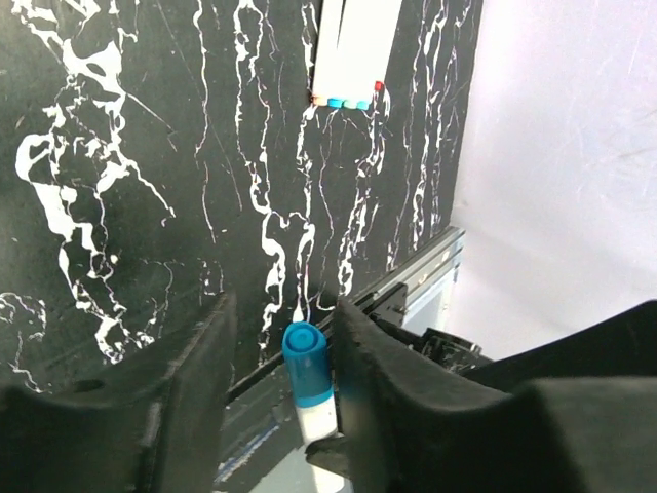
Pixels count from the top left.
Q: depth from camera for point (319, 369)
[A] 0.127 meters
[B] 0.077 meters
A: A
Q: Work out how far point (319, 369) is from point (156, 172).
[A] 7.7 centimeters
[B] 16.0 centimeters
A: B
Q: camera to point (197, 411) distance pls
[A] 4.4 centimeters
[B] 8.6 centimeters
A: B
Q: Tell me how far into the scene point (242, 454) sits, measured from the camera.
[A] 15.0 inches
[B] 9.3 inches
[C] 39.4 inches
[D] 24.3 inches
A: A
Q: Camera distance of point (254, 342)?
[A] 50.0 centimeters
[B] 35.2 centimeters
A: B
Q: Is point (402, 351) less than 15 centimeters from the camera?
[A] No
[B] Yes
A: B
